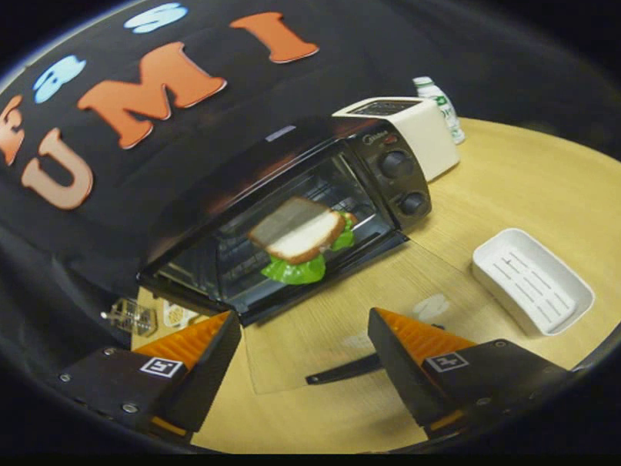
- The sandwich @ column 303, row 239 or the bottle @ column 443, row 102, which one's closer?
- the sandwich
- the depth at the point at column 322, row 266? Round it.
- 29cm
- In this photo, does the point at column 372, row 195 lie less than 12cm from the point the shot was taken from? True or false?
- false
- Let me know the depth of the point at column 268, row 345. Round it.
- 32cm
